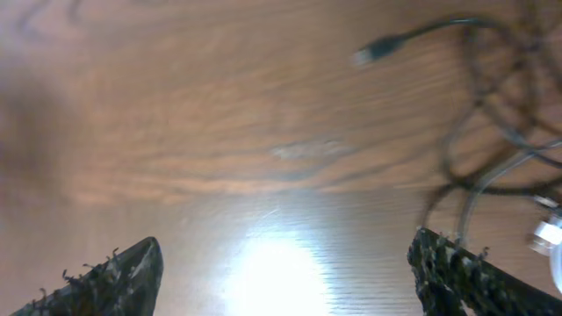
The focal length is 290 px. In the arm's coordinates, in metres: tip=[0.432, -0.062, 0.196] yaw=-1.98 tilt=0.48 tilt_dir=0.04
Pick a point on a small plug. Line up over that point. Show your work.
Small plug: pixel (389, 43)
Where the gripper would land: (323, 190)
Gap right in the image ≈ 0.064 m
Gap up in the image ≈ 0.146 m
Image right, in the arm's axes = (cos(yaw), sin(yaw)) = (cos(-1.98), sin(-1.98)) = (-0.398, -0.917)
Image up, in the arm's axes = (-sin(yaw), cos(yaw)) = (0.917, -0.398)
Move = gap right × image right + gap up × image up = 0.064 × (-0.398, -0.917) + 0.146 × (0.917, -0.398) = (0.108, -0.117) m
Target = tip + move = (0.432, -0.062) + (0.108, -0.117) = (0.540, -0.179) m
Length of the move = √(0.108² + (-0.117)²) = 0.159 m
Lined up before moving (within 0.02 m)? 0.159 ≥ 0.02, so no
